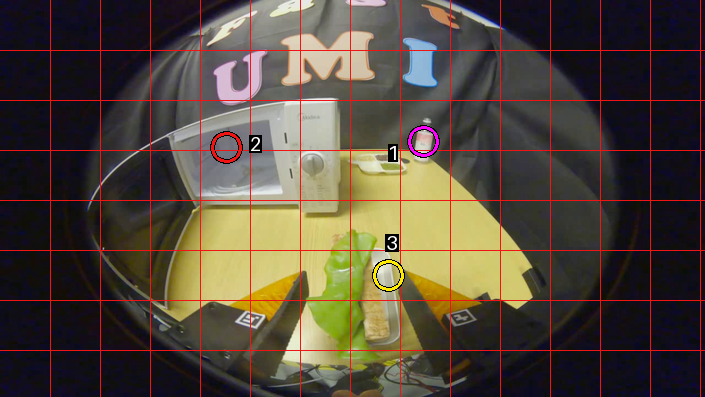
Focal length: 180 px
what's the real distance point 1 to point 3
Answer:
around 53.4 cm
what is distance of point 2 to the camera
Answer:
around 42.6 cm
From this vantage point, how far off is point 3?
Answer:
around 23.2 cm
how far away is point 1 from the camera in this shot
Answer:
around 56.3 cm
